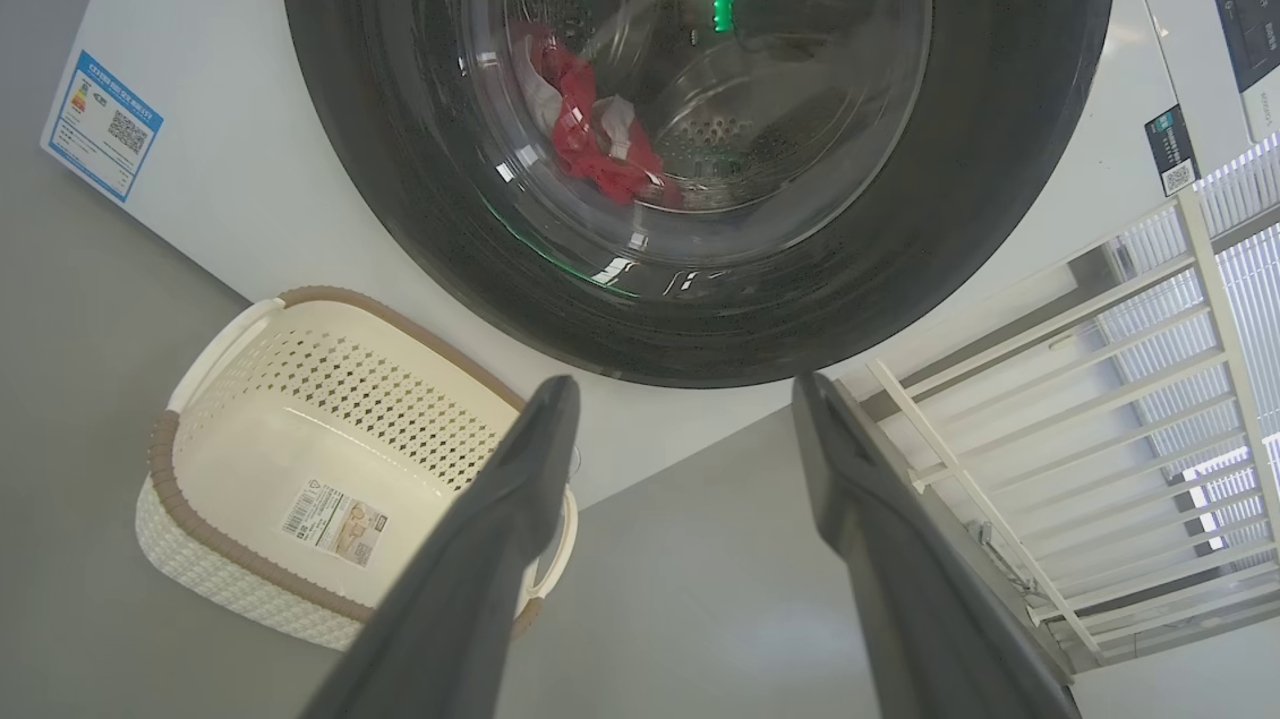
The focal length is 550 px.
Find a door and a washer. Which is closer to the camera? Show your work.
Door: pixel (390, 188), depth ≈ 38.8 cm
Washer: pixel (244, 188), depth ≈ 43.7 cm
Depths: 38.8 < 43.7
Answer: door
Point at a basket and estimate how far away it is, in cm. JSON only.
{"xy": [333, 379], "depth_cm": 51.6}
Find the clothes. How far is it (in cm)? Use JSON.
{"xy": [588, 135], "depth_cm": 47.8}
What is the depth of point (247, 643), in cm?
40.4
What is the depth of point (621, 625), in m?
0.70
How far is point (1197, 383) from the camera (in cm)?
162.5
